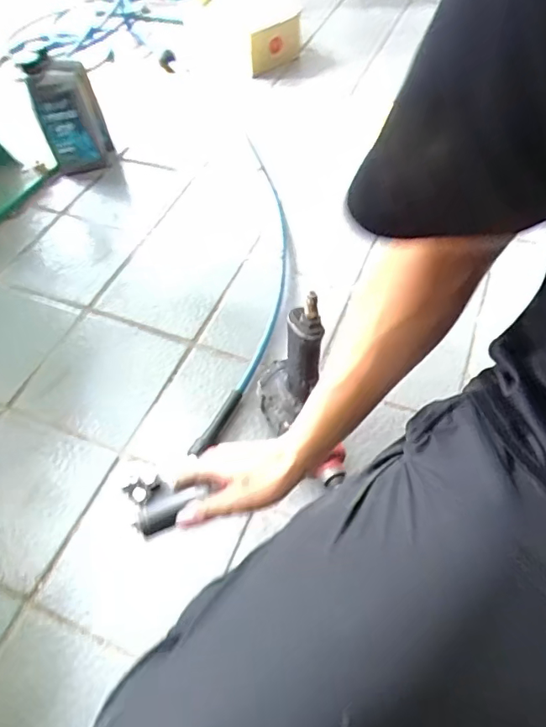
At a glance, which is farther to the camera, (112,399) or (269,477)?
(112,399)

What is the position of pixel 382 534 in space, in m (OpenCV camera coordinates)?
(0.066, 0.102, 0.299)

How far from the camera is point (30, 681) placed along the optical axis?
1.793 feet

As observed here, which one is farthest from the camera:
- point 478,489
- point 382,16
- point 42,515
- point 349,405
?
point 382,16

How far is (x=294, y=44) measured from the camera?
1.333m

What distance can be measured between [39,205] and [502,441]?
40.21 inches

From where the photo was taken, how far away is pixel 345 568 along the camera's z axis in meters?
0.277

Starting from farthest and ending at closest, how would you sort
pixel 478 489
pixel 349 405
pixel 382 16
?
pixel 382 16, pixel 349 405, pixel 478 489

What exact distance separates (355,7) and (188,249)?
0.996m

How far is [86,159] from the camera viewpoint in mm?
1108

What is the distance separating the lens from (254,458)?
17.69 inches

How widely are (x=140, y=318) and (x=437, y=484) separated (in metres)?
0.635

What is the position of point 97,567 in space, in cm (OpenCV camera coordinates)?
(-21.5, 25.0, 61.4)

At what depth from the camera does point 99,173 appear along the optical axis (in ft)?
3.647

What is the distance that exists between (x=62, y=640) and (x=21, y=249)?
73.6 centimetres

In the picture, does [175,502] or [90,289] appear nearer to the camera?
[175,502]

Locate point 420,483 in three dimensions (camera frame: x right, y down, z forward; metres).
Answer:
(0.098, 0.080, 0.333)

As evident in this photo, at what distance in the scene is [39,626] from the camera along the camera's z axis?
1.893 feet

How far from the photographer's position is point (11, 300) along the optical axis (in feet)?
2.823

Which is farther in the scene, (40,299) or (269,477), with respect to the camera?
(40,299)

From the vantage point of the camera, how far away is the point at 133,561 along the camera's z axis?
0.616m

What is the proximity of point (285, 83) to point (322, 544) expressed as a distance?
1.285 m

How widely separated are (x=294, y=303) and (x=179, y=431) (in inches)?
11.71
